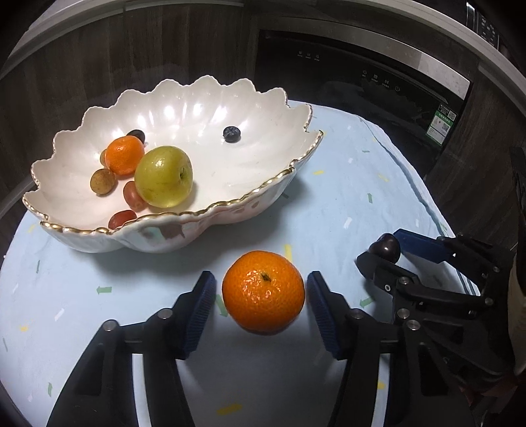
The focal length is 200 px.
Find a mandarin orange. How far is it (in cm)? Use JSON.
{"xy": [263, 292], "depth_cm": 9.2}
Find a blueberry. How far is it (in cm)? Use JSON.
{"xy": [231, 133], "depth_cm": 21.8}
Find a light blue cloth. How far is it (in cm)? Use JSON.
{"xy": [328, 204], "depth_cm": 18.1}
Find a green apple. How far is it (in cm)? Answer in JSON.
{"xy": [163, 176], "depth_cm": 12.4}
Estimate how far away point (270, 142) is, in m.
0.200
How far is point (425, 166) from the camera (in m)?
0.319
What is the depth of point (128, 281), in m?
0.117
